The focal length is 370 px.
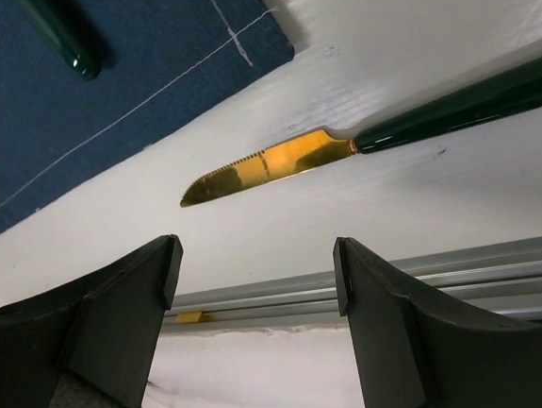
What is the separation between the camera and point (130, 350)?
10.5 centimetres

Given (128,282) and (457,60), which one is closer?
(128,282)

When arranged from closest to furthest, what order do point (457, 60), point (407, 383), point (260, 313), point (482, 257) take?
point (407, 383) < point (457, 60) < point (482, 257) < point (260, 313)

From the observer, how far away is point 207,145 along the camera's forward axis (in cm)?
18.9

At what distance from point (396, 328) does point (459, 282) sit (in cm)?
14.3

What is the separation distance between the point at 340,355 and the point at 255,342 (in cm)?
7.4

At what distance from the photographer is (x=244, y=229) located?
0.23 metres

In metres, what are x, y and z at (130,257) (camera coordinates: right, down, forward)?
(-0.045, 0.017, 0.119)

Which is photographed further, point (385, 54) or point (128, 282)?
point (385, 54)

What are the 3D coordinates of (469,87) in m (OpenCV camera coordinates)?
(0.071, -0.042, 0.130)

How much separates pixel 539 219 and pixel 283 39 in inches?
5.27

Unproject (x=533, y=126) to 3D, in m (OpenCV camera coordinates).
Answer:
(0.097, -0.029, 0.134)

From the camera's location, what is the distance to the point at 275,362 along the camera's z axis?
33.7 centimetres

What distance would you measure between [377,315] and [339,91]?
90mm

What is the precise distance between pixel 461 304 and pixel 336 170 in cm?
10.1

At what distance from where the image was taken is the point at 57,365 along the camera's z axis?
0.07m

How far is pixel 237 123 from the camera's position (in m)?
0.17

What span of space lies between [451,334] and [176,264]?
0.12 meters

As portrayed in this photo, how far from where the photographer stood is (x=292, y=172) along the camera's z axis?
0.18m

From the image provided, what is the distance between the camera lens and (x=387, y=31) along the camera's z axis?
0.13 meters

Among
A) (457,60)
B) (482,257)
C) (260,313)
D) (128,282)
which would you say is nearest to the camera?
(128,282)

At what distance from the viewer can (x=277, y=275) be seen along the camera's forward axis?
25.0 cm

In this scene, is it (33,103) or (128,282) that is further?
(33,103)
